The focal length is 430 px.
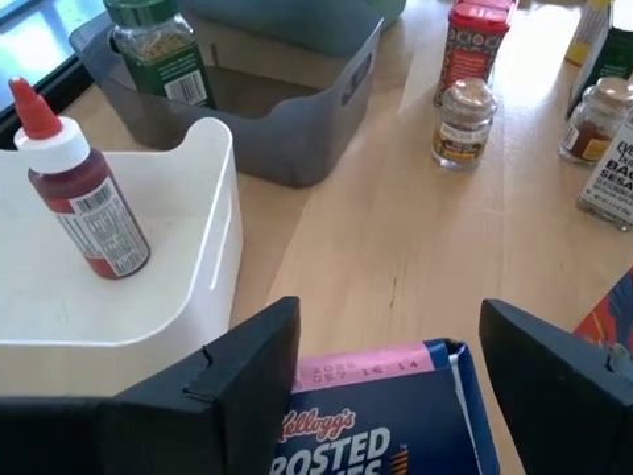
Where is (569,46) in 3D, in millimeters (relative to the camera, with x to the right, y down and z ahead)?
(264, -200, 425)

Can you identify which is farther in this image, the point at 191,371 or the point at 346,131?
the point at 346,131

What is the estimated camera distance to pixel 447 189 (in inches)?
12.46

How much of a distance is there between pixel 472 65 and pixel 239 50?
0.225 m

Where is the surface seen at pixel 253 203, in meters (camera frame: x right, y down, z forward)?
(-0.045, -0.024, 0.315)

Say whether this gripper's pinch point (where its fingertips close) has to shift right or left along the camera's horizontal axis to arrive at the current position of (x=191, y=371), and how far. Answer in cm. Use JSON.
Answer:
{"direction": "left", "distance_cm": 3.8}

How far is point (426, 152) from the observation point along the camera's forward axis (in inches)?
13.52

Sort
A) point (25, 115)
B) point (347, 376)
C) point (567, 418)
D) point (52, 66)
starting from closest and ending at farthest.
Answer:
point (567, 418), point (347, 376), point (25, 115), point (52, 66)

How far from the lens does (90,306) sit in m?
0.262

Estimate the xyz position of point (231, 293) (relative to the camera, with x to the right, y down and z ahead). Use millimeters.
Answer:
(-49, 33, 254)

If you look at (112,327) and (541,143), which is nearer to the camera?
(112,327)

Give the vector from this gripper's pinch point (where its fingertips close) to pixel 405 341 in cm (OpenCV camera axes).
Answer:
(3.3, 3.9, 13.4)

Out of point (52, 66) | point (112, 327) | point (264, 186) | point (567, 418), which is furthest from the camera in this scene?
point (52, 66)

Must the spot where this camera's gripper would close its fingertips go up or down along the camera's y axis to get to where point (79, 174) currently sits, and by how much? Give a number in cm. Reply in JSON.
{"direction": "up", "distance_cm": 5.1}

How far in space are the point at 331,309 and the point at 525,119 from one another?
256mm

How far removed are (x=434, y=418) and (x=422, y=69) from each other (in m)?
0.397

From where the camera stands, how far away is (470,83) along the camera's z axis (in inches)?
11.85

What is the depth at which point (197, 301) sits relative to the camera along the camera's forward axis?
0.600ft

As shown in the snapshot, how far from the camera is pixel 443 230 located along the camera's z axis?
0.957 ft

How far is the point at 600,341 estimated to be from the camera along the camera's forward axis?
212 millimetres

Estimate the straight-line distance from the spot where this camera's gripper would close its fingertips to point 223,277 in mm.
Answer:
140

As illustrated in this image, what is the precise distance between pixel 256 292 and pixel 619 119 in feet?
0.926

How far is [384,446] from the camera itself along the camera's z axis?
0.091 m

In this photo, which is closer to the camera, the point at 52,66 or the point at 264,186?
the point at 264,186

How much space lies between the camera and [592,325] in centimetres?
21.8

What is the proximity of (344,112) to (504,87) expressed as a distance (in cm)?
19.2

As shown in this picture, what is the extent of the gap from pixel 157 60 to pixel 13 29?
0.314 m
